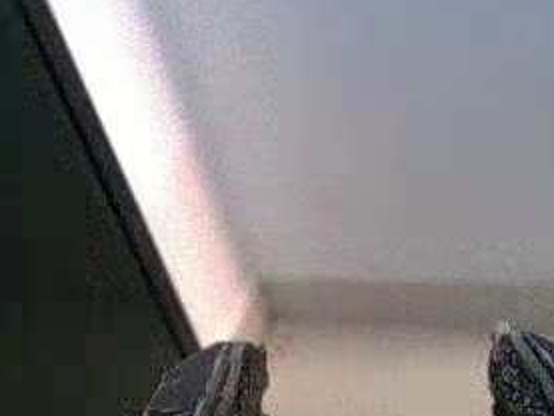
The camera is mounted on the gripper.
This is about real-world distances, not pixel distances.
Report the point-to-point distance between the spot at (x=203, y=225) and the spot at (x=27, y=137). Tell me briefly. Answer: ~324mm
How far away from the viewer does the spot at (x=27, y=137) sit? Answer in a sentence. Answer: It's about 784mm away.
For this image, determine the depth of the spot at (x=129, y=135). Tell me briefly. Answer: Looks like 932mm.
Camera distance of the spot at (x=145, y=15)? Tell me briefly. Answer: Approximately 957mm.
